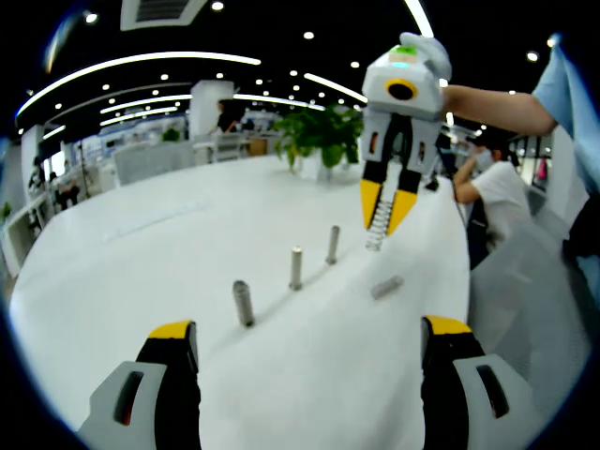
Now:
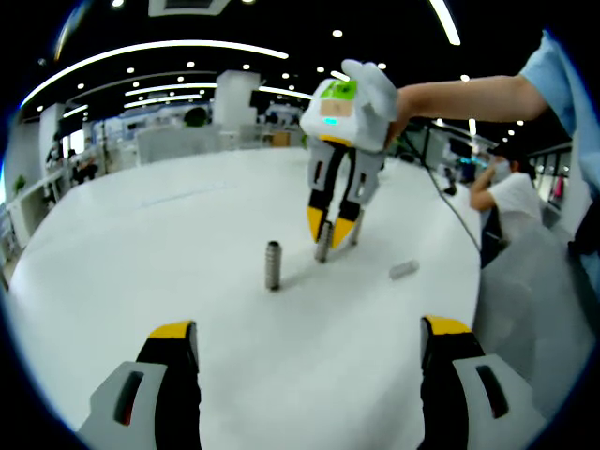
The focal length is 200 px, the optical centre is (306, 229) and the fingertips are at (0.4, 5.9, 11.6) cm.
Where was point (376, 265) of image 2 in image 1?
[357, 284]
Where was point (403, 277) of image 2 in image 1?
[387, 294]
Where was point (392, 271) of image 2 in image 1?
[374, 289]
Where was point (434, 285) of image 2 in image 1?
[421, 298]
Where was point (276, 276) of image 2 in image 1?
[248, 313]
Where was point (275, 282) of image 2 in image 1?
[248, 319]
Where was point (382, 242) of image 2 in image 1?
[363, 258]
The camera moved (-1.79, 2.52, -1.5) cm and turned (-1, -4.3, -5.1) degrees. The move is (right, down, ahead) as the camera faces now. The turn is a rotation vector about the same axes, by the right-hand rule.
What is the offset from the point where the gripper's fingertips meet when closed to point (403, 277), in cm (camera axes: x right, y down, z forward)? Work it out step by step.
In image 1: (387, 294)
Lens distortion: too large to triangulate
Depth by eye ≈ 24.6 cm
Right of the camera ≈ 13.3 cm
Down from the camera ≈ 6.5 cm
From the fingertips = (right, down, depth) - fingertips = (13.3, 6.5, 24.6) - (0.4, 5.9, 11.6) = (12.9, 0.6, 13.0) cm
Would closing now pinch that exact spot? no
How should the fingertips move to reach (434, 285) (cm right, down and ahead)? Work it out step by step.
In image 1: (421, 298)
Lens distortion: too large to triangulate
Depth by eye ≈ 23.3 cm
Right of the camera ≈ 18.1 cm
Down from the camera ≈ 7.9 cm
From the fingertips = (right, down, depth) - fingertips = (18.1, 7.9, 23.3) - (0.4, 5.9, 11.6) = (17.7, 2.0, 11.7) cm
Would closing now pinch that exact spot? no
